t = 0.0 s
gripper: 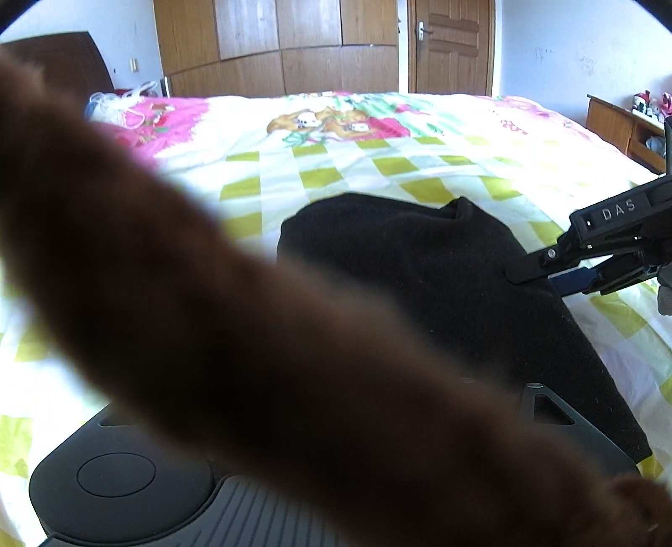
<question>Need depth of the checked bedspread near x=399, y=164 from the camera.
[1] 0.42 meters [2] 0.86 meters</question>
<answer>1</answer>
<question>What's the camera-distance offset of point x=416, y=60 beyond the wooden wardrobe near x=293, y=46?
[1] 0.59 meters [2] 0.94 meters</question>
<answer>1</answer>
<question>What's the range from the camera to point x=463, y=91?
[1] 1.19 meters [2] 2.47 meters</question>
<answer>2</answer>
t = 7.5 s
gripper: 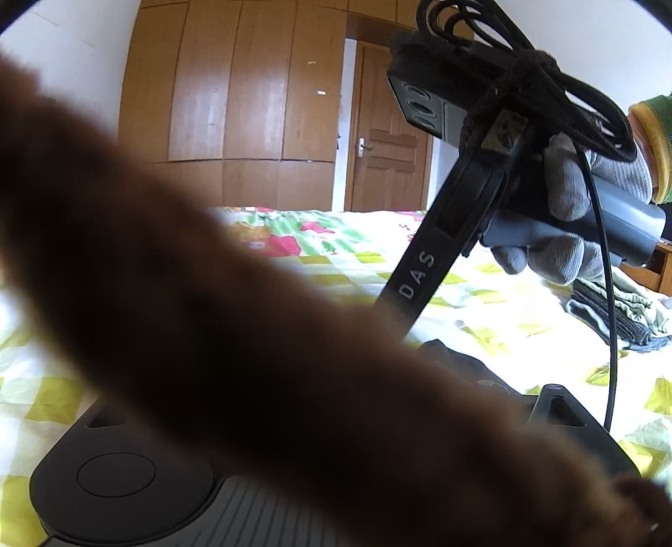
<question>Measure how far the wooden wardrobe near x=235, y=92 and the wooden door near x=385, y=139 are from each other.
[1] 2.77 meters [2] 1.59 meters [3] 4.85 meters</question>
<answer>2</answer>
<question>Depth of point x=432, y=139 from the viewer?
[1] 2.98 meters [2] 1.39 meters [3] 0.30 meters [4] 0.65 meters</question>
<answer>1</answer>
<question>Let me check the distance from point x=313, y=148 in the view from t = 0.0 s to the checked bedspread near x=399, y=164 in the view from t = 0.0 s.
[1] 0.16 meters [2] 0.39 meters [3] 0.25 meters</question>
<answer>1</answer>
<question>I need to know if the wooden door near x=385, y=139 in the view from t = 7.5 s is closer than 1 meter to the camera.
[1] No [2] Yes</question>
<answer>1</answer>
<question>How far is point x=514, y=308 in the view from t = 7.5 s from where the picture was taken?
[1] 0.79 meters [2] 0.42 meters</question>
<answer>2</answer>
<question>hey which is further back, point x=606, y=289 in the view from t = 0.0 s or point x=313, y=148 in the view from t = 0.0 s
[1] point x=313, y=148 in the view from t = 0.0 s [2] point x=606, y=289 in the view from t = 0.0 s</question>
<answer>1</answer>
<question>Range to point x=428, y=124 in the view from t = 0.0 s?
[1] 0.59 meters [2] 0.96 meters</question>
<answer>1</answer>
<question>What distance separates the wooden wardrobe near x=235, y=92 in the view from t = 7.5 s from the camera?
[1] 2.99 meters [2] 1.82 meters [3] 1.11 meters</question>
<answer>2</answer>
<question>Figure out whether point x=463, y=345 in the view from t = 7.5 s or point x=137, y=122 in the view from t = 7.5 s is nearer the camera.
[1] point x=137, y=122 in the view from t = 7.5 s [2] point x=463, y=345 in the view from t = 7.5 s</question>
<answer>2</answer>
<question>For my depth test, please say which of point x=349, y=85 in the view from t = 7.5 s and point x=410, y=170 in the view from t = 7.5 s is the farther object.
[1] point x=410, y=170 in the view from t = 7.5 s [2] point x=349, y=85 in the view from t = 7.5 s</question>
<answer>1</answer>
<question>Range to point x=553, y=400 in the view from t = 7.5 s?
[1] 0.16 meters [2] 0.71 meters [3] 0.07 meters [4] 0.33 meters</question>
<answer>3</answer>
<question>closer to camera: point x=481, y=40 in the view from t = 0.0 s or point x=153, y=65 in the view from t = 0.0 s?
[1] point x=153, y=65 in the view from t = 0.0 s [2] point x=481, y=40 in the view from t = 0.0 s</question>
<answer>1</answer>
